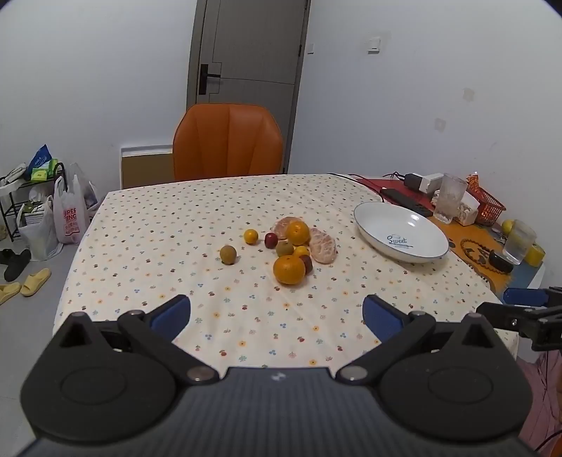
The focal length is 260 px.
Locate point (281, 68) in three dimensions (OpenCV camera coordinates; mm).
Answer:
(29, -1300, 1744)

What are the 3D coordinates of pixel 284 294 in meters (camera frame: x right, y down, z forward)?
(0.009, 0.077, 0.338)

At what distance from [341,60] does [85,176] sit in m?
1.885

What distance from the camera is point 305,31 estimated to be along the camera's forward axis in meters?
1.613

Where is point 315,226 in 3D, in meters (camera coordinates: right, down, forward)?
(0.073, -0.017, 0.503)

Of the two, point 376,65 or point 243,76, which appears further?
point 243,76

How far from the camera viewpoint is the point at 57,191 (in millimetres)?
1196

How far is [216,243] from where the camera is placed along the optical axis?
1.363 feet

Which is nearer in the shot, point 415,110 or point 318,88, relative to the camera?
point 415,110

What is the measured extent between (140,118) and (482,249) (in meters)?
2.021

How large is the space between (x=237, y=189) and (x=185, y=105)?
4.748 feet

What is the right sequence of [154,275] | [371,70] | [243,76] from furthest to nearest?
[243,76] → [371,70] → [154,275]

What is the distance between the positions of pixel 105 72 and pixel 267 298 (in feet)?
6.257

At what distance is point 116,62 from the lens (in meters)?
1.239

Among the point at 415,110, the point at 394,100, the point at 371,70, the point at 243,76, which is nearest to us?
the point at 415,110

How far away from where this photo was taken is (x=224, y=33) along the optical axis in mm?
1433

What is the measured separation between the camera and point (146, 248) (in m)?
0.378

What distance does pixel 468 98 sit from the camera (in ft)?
2.369

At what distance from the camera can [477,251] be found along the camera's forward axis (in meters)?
0.501

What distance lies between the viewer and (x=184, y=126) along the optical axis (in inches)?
37.84

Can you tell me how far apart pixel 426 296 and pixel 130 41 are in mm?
2062

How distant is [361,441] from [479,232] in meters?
0.815

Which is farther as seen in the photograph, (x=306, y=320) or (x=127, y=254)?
(x=127, y=254)
